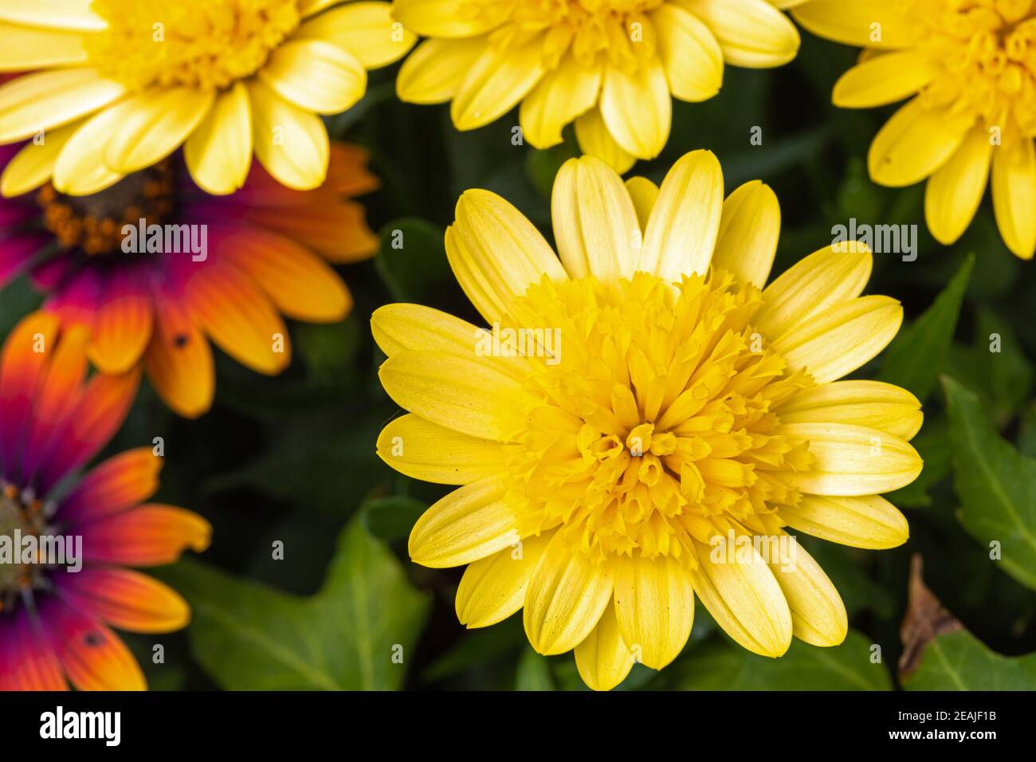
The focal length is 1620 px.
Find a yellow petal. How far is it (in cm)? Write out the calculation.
Pixel: (435, 335)
Edge pixels: (371, 316), (524, 364)
Size in the image = sqrt((524 - 371)^2 + (364 - 316)^2) = 160 px
Real size: about 1.5 cm
Distance = focal length * real size / size in the image = 1620 * 1.5 / 160 = 15.2 cm
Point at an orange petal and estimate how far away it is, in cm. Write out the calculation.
Pixel: (323, 228)
Edge pixels: (244, 210), (379, 241)
Size in the image = sqrt((379 - 244)^2 + (241 - 210)^2) = 139 px
Real size: about 1.6 cm
Distance = focal length * real size / size in the image = 1620 * 1.6 / 139 = 18.6 cm
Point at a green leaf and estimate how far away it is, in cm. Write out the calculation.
Pixel: (306, 625)
Edge pixels: (187, 631), (425, 614)
Size in the image = sqrt((425 - 187)^2 + (631 - 614)^2) = 239 px
Real size: about 2.7 cm
Distance = focal length * real size / size in the image = 1620 * 2.7 / 239 = 18.3 cm
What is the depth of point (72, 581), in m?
0.183
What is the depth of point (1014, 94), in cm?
16.6
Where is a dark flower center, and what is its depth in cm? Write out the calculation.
Pixel: (110, 210)
Edge pixels: (47, 228), (175, 189)
Size in the image = sqrt((175 - 47)^2 + (228 - 189)^2) = 134 px
Real size: about 1.6 cm
Distance = focal length * real size / size in the image = 1620 * 1.6 / 134 = 19.3 cm
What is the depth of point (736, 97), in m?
0.193
